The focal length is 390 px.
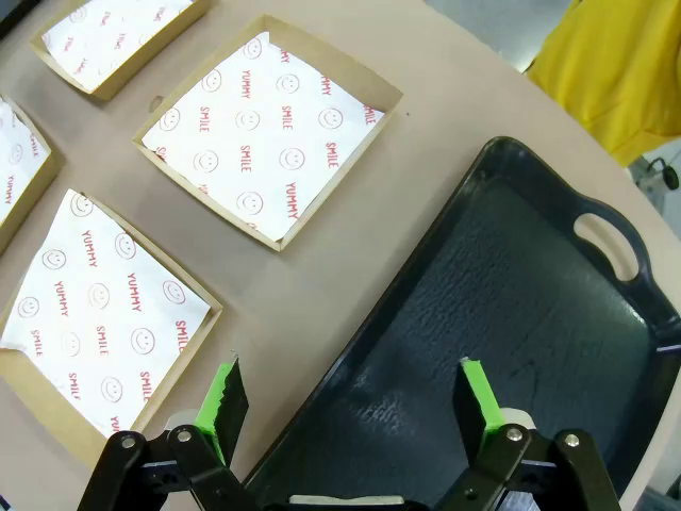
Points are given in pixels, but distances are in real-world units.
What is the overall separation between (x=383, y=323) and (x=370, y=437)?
3.01 inches

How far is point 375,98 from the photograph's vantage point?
0.908 feet

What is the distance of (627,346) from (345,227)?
0.276 meters

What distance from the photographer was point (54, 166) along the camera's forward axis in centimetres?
22.9

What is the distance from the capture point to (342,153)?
0.886 feet

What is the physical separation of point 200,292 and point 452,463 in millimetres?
209

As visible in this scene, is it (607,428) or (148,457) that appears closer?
(148,457)

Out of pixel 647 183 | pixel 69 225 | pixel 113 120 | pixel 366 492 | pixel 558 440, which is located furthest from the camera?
pixel 647 183

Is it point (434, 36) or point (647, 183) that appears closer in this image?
point (434, 36)

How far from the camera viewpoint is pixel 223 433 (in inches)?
4.18

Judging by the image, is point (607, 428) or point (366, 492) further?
point (607, 428)

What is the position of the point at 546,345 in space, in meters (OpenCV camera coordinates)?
(0.158, 0.062, 0.265)

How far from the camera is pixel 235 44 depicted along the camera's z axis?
25.9 centimetres

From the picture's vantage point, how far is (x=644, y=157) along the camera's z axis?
3.161 feet

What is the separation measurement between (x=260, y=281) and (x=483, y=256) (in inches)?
6.26

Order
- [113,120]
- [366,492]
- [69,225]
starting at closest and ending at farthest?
[69,225]
[366,492]
[113,120]

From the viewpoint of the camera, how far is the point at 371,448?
0.235 metres

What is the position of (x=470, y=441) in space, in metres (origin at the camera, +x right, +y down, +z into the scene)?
(0.040, 0.055, 0.107)

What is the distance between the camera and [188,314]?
0.782 ft

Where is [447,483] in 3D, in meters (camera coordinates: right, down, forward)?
(0.075, 0.156, 0.237)

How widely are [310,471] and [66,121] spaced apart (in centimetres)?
32.8

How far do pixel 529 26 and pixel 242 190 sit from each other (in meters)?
1.486

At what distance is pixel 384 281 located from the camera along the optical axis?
10.27 inches
